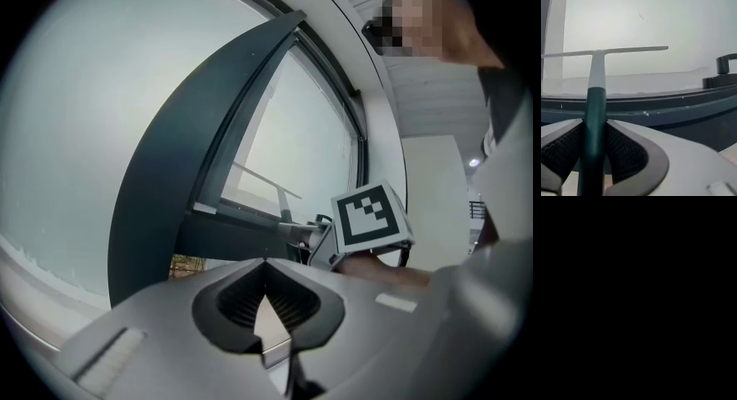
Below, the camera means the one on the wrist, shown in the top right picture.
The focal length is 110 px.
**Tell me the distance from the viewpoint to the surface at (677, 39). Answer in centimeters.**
22.1 cm

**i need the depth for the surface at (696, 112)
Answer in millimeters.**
157 mm

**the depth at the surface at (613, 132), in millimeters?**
98 mm

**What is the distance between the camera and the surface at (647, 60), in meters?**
0.208 m

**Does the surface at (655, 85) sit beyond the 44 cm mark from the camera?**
No

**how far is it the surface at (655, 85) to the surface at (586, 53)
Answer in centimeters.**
14.5 cm

